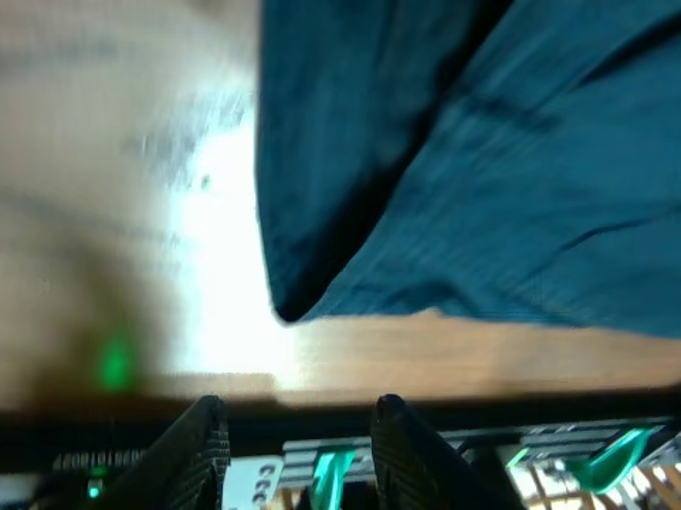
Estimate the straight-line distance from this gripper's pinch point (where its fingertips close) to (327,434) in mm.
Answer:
197

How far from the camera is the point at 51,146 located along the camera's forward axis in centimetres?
13.9

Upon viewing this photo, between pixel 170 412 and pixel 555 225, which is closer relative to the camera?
pixel 555 225

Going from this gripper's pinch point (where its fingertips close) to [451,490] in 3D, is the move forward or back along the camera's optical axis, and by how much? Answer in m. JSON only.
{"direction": "back", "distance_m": 0.033}

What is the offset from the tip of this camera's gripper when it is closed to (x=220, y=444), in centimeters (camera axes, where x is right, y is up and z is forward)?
(-1.6, -0.5, -0.3)

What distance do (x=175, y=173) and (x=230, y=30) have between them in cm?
5.1

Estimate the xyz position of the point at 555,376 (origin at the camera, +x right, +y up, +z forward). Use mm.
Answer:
(142, -81, 318)

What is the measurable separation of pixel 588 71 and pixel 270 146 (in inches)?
4.15

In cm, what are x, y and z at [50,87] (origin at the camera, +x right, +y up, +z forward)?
(-8.5, 4.9, 12.8)

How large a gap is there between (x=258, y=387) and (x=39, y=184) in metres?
0.156

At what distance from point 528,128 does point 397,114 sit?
47 mm

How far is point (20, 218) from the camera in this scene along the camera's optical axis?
0.153 m

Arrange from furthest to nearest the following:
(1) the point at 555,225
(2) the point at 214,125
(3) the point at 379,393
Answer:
1. (3) the point at 379,393
2. (1) the point at 555,225
3. (2) the point at 214,125

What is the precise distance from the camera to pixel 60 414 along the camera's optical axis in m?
0.232

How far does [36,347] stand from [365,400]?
0.185 meters

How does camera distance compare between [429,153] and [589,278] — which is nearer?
[429,153]

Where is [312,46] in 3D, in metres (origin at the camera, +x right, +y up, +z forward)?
(-0.008, 0.061, 0.133)

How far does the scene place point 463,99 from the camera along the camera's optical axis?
0.493ft

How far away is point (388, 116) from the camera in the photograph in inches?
5.96

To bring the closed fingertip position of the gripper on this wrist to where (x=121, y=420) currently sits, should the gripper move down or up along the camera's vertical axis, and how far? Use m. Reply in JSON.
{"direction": "down", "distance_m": 0.059}

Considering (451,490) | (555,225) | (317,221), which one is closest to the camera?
(451,490)

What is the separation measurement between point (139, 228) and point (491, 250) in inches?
5.73

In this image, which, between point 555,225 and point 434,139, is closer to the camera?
point 434,139

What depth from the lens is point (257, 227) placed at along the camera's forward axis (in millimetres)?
179

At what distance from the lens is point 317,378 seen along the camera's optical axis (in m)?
0.260

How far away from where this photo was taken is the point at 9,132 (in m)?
0.133

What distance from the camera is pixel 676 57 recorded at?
158mm
